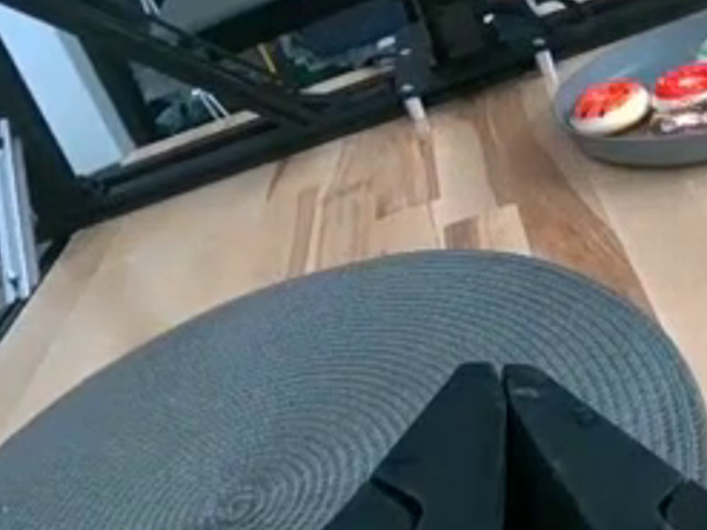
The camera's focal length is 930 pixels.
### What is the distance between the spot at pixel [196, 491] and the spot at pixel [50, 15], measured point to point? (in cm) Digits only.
46.6

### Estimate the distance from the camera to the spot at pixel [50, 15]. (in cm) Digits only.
72.7

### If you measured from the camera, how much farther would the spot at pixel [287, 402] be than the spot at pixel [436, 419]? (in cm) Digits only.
34.5

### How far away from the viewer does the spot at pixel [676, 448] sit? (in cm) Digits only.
31.2

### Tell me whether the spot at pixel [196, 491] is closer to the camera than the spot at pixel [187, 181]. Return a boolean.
true

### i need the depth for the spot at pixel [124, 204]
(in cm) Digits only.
78.0

